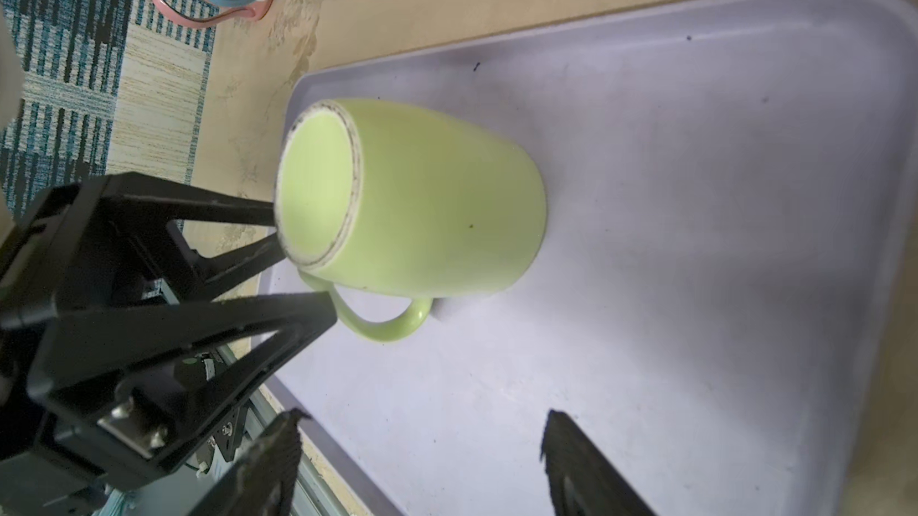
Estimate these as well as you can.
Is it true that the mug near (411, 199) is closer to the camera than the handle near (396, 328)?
Yes
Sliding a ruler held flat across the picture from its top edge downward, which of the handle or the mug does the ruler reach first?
The mug
